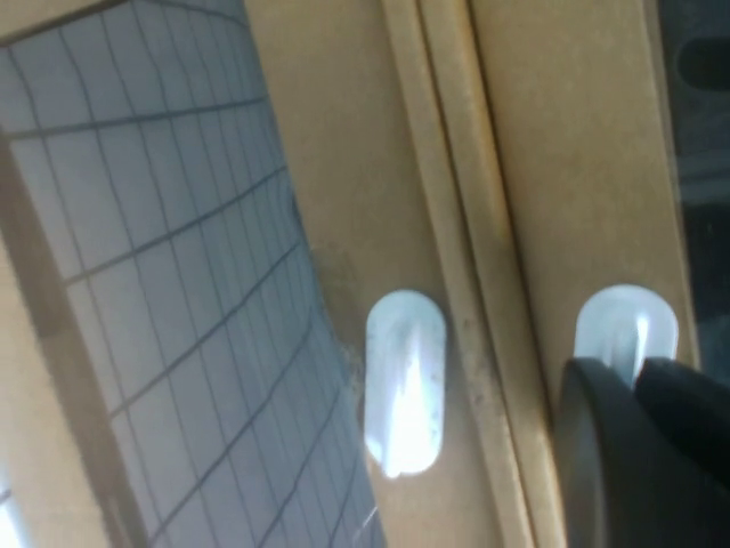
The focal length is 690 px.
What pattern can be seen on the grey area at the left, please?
A grid of dark lines
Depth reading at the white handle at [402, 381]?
About 13.6 cm from the camera.
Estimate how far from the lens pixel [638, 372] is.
About 11.1 cm from the camera.
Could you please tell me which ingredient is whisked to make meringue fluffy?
Egg whites
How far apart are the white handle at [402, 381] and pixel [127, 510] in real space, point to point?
Estimated: 9.4 cm.
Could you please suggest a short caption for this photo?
A dark gripper reaches towards one of two pale oblong fittings on brown panels.
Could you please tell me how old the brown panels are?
I'm sorry, but the photo can't tell me their age.
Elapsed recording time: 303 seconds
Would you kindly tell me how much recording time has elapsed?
303 seconds
